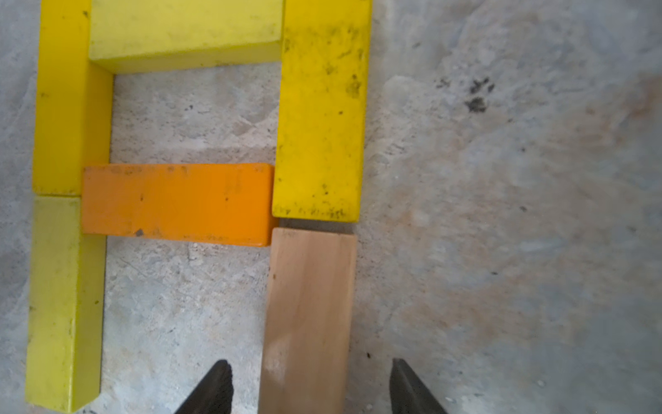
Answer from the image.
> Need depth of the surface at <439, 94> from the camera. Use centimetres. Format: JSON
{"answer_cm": 10.7}
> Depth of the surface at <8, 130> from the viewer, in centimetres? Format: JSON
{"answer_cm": 14.5}
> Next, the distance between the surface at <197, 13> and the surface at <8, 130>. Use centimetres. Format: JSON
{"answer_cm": 14.1}
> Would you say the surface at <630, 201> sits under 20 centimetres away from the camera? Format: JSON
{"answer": true}
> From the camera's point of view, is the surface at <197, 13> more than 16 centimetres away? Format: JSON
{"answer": false}
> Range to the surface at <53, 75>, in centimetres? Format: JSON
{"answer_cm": 11.7}
